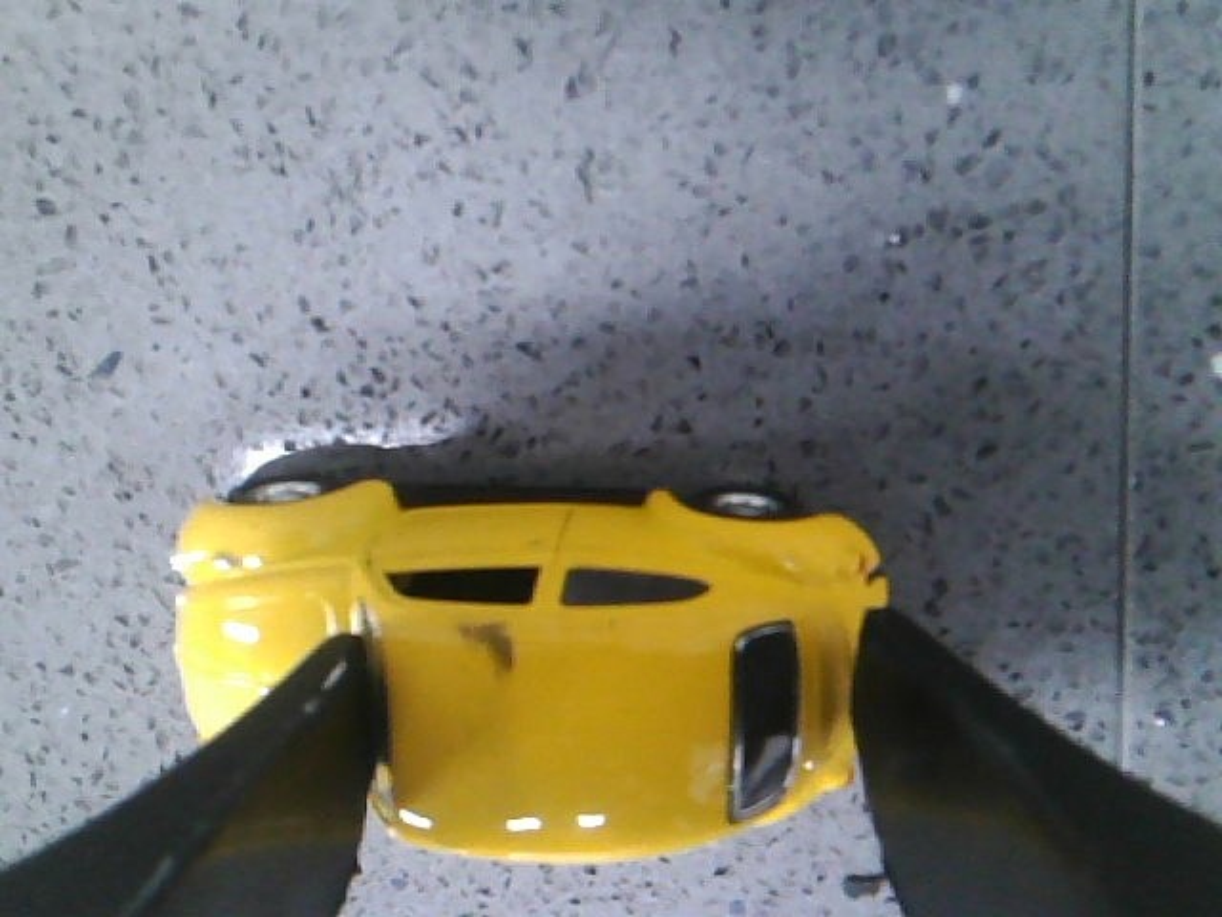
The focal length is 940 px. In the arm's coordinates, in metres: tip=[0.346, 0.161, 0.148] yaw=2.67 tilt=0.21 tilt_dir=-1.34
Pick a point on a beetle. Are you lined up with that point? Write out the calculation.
Beetle: at (575, 717)
Where the gripper would land: (629, 694)
Error right in the image ≈ -0.005 m
Error up in the image ≈ 0.001 m
Image right, in the arm's axes = (cos(yaw), sin(yaw)) = (cos(2.67), sin(2.67)) = (-0.891, 0.454)
Image up, in the arm's axes = (-sin(yaw), cos(yaw)) = (-0.454, -0.891)
Move = error right × image right + error up × image up = -0.005 × (-0.891, 0.454) + 0.001 × (-0.454, -0.891) = (0.004, -0.003) m
Target = tip + move = (0.346, 0.161) + (0.004, -0.003) = (0.350, 0.158) m
Length of the move = √(0.004² + (-0.003)²) = 0.005 m
Lined up (within 0.02 m)? 0.005 < 0.02, so yes
